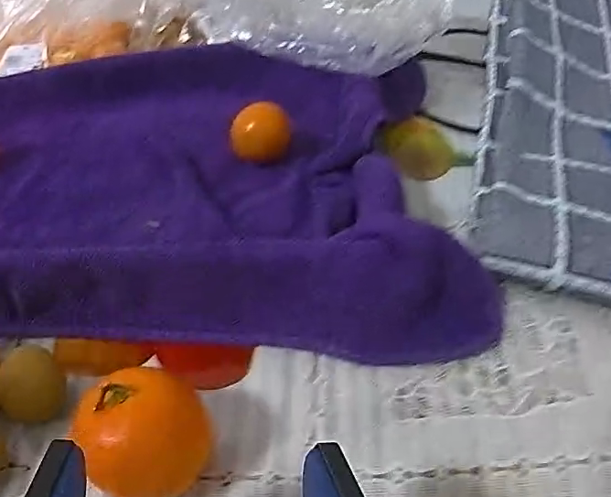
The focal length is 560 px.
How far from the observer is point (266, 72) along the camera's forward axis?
1.108 feet

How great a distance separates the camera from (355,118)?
26.9 centimetres

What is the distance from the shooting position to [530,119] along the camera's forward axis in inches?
10.95

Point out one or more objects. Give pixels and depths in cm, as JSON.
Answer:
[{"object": "large orange", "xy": [143, 431], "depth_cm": 14.6}]

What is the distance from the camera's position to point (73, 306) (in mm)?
205

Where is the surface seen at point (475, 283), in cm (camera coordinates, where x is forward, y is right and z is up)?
(20.2, 6.3, -1.1)

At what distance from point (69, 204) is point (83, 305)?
0.098 meters

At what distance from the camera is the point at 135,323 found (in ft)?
0.680

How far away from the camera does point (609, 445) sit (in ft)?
0.547

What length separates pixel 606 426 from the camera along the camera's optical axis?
172mm

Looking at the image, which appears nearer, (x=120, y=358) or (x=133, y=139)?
(x=120, y=358)

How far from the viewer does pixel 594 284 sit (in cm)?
20.2

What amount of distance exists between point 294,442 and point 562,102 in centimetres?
23.5

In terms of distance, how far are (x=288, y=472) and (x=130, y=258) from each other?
0.093 metres

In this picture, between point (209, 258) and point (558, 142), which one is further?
point (558, 142)

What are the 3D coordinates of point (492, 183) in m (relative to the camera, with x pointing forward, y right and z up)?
(0.242, 0.084, 0.030)

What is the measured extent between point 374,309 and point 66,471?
0.124 m

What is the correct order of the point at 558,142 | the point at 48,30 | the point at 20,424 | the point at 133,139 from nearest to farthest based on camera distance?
the point at 20,424
the point at 558,142
the point at 133,139
the point at 48,30
